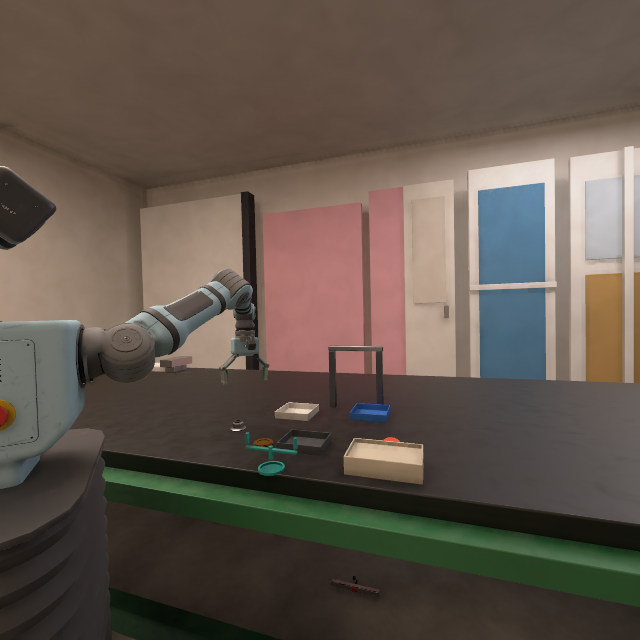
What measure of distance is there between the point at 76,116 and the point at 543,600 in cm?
445.2

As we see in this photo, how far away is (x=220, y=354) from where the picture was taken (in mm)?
3918

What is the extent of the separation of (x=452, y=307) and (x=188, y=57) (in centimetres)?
284.2

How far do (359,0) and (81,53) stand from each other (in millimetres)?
1805

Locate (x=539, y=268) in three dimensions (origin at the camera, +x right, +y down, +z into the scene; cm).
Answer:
(189.4, -44.4, 287.1)

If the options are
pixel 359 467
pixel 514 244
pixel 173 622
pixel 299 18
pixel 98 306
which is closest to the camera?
pixel 359 467

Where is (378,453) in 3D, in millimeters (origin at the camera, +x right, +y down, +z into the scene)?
(145, 331, 826)

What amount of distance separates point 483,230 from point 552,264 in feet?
2.079

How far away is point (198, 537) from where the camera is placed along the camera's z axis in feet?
6.073

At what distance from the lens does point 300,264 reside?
362.0 cm

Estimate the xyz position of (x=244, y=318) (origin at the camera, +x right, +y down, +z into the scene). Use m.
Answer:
(-0.243, -0.005, 1.073)

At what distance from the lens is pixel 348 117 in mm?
2958

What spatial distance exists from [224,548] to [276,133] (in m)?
3.326

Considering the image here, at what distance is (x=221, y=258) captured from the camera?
12.712ft

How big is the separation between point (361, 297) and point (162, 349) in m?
2.867

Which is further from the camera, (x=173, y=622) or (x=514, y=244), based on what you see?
(x=514, y=244)

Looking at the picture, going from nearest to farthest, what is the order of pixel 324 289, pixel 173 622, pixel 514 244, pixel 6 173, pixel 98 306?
pixel 6 173 → pixel 173 622 → pixel 514 244 → pixel 324 289 → pixel 98 306

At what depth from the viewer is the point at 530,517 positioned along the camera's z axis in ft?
2.095

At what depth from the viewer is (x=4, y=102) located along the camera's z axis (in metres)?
2.644

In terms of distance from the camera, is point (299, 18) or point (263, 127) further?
point (263, 127)

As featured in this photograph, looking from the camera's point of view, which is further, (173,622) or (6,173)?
(173,622)

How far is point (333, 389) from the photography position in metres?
1.344

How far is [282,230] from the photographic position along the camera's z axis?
3.673m
